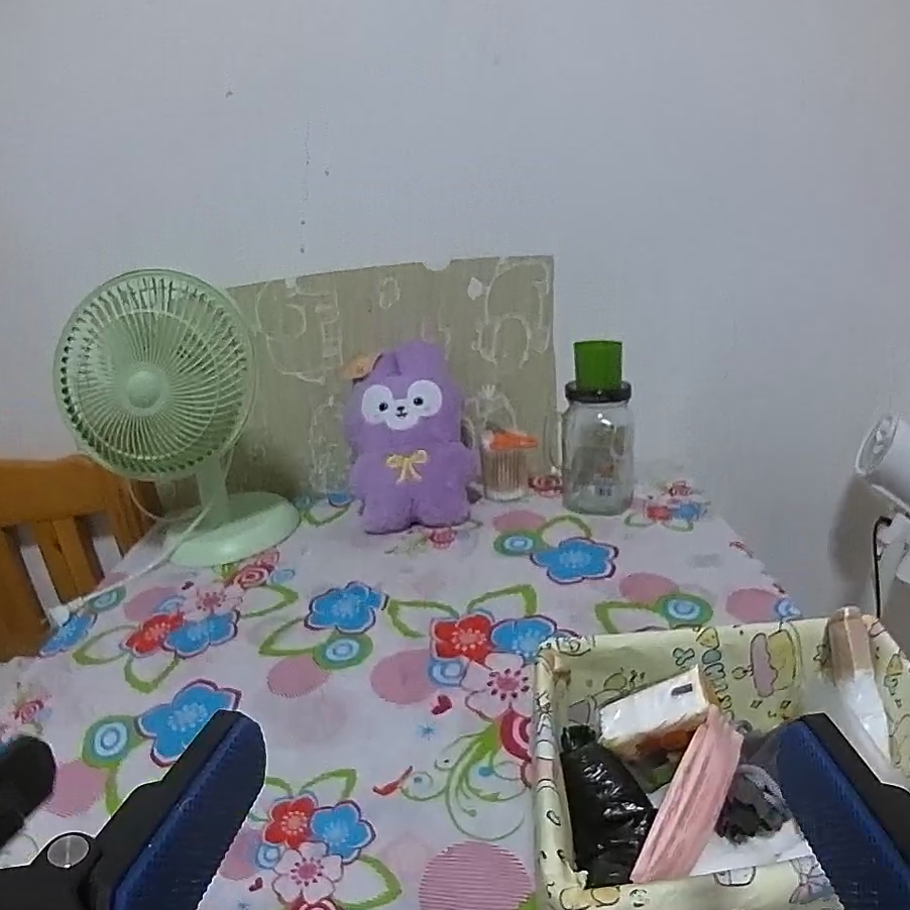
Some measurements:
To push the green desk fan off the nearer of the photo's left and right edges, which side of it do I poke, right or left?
Right.

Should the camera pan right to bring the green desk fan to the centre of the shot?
No.

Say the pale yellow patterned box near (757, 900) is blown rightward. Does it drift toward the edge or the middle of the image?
The edge.

